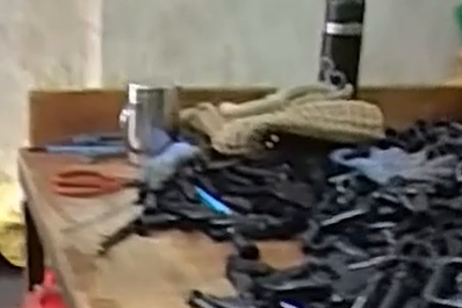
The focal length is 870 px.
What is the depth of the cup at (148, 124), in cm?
125.0
